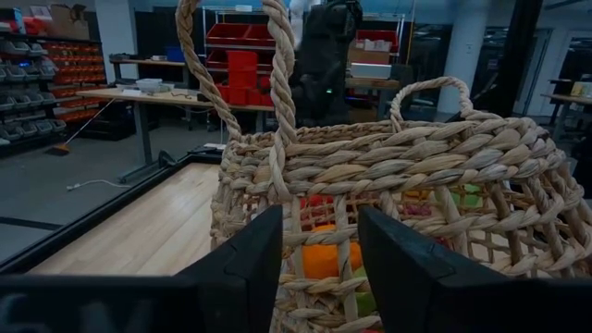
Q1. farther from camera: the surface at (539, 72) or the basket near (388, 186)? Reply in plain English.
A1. The surface at (539, 72), it's more distant.

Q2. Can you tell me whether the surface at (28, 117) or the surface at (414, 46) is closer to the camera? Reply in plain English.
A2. The surface at (28, 117) is nearer.

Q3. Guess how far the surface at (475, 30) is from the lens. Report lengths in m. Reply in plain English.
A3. Roughly 4.17 metres.

